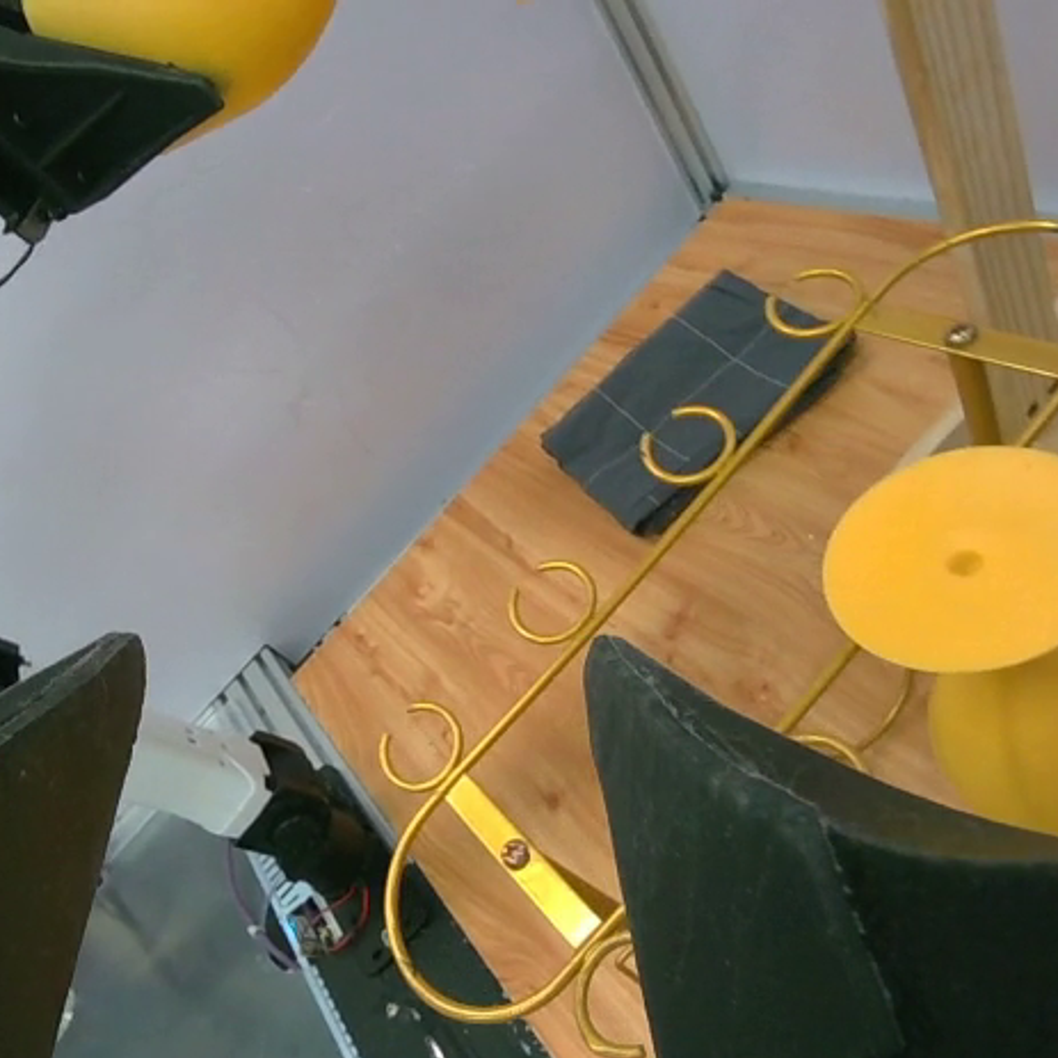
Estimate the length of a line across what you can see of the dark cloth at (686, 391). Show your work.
Actual span ~ 22.3 cm
Edge pixels: (592, 494), (765, 307)
Apparent span = sqrt((765 - 592)**2 + (494 - 307)**2) = 255 px
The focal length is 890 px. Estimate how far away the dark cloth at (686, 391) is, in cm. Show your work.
Distance from the camera = focal length * actual span / apparent span = 890 * 22.3 / 255 = 77.8 cm
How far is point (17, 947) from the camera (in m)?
0.10
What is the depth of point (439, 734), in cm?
78.2
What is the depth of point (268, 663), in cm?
98.3
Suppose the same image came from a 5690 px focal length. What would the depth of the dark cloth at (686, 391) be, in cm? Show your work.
Distance from the camera = focal length * actual span / apparent span = 5690 * 22.3 / 255 = 497.6 cm
